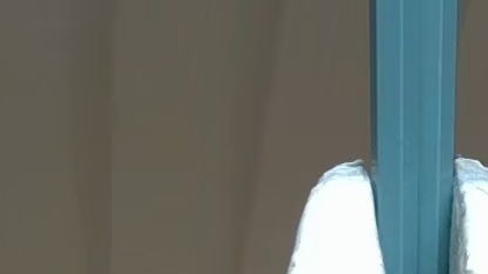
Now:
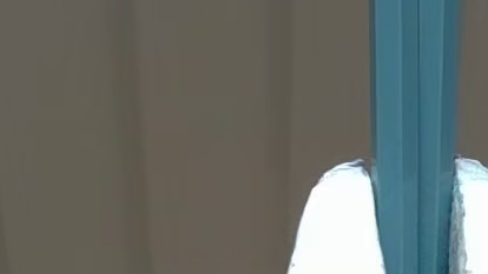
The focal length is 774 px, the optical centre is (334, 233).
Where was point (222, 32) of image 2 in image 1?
out of view
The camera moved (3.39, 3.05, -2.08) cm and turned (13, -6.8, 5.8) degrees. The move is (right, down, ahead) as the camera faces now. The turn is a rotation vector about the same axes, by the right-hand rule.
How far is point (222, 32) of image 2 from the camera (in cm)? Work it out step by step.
In image 1: out of view, so can't triangulate
Depth by eye ≈ 35.3 cm
